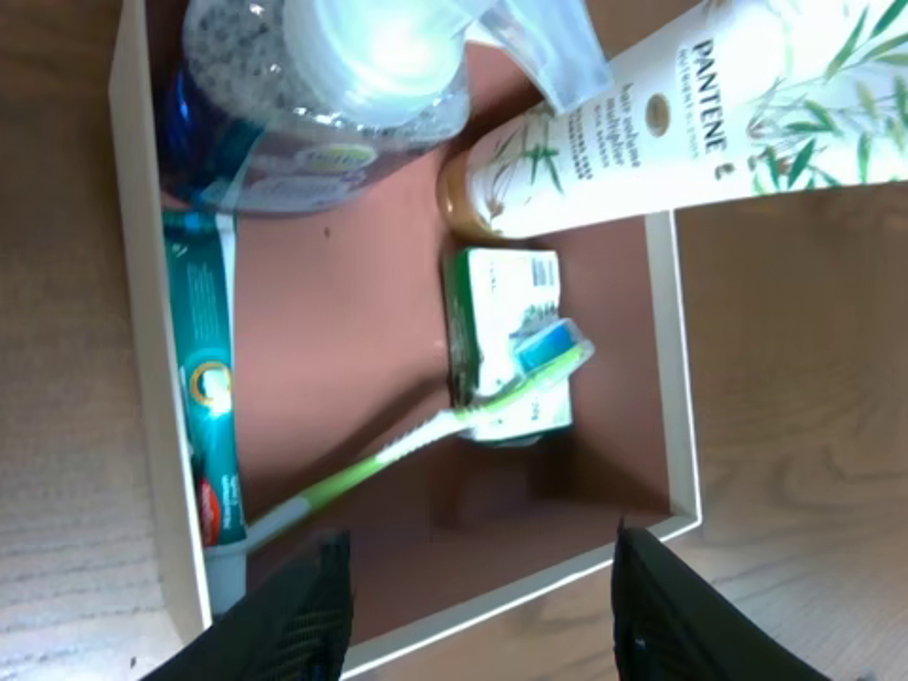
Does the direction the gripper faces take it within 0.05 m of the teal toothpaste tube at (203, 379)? No.
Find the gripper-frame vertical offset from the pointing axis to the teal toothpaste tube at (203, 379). 0.031 m down.
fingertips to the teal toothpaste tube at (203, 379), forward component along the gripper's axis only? 0.110 m.
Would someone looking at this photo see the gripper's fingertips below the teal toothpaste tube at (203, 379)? Yes.
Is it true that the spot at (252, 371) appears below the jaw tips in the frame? No.
